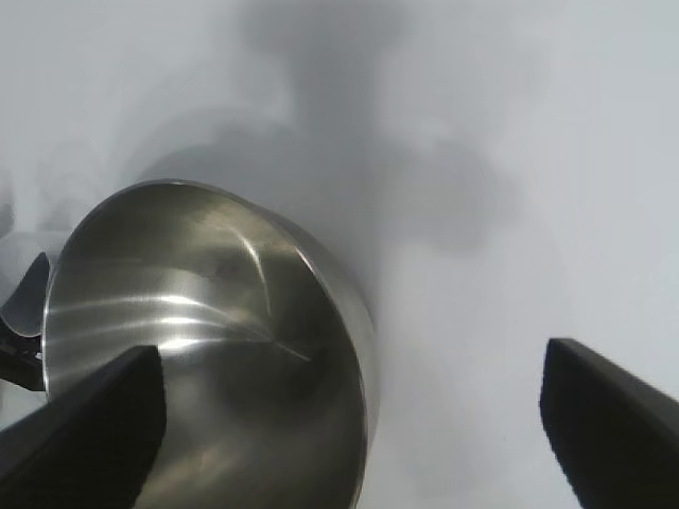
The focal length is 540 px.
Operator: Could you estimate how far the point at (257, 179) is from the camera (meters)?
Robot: 0.334 m.
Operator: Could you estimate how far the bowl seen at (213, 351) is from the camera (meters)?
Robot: 0.337 m.
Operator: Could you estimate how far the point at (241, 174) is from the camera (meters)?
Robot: 0.339 m.
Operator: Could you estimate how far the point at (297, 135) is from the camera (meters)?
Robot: 0.323 m.
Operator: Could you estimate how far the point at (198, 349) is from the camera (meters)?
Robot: 0.339 m.
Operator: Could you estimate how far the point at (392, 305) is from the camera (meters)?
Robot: 0.300 m.
